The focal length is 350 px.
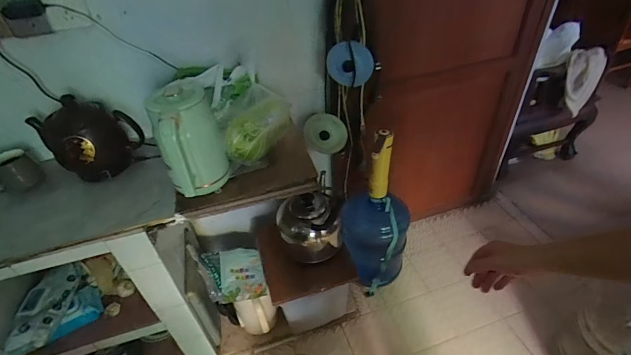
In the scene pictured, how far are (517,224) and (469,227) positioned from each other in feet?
0.802

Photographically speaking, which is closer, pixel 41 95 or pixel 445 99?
pixel 41 95

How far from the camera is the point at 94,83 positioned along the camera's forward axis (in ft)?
3.192

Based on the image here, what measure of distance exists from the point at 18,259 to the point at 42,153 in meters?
0.382

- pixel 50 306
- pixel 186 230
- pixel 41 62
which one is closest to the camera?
pixel 41 62

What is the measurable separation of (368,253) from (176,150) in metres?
0.853

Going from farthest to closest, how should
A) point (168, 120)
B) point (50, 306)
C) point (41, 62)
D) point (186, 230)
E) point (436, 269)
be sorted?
point (436, 269) > point (186, 230) > point (50, 306) > point (41, 62) > point (168, 120)

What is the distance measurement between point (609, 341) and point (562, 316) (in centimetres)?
29.9

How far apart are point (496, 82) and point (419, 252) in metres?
0.800

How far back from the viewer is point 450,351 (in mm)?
1268

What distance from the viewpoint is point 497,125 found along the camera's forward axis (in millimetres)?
1682

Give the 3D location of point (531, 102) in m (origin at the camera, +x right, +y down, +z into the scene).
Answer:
(1.028, -0.357, 1.656)

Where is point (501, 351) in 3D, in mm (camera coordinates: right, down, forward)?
(670, 627, 1252)

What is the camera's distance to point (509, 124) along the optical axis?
5.541 ft

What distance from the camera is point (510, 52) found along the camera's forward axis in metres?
1.330

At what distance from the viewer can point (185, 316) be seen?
108.1 centimetres

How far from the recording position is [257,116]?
39.61 inches

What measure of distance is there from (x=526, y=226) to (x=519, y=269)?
1375 mm

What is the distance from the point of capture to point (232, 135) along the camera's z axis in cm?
88.2

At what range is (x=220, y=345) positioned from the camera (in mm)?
1326

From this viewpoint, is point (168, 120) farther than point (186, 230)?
No

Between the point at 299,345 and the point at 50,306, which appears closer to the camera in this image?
the point at 50,306

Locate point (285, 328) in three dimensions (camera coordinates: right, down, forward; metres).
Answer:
(-0.113, 0.581, 1.335)
